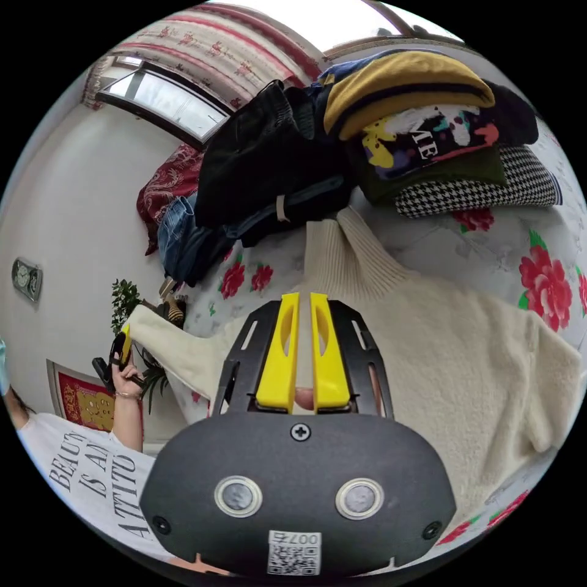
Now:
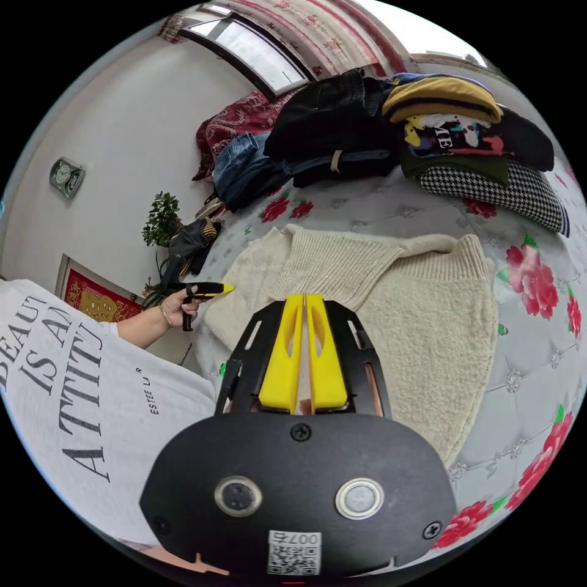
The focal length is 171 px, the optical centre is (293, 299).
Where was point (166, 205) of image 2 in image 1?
[126, 293]
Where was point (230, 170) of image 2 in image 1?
[172, 247]
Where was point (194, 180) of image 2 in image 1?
[147, 254]
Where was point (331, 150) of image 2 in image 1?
[271, 197]
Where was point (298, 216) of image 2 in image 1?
[259, 287]
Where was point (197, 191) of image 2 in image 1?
[154, 264]
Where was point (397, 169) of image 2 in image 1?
[357, 194]
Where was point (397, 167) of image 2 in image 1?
[356, 191]
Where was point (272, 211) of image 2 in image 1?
[230, 282]
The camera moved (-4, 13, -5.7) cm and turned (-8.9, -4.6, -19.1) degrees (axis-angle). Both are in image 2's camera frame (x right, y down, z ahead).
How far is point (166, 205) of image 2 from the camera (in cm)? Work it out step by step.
Match in image 1: (126, 293)
Lens distortion: too large to triangulate
Depth ≈ 82.4 cm
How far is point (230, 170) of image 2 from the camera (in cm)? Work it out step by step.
Match in image 1: (172, 247)
Lens distortion: too large to triangulate
Depth ≈ 55.3 cm
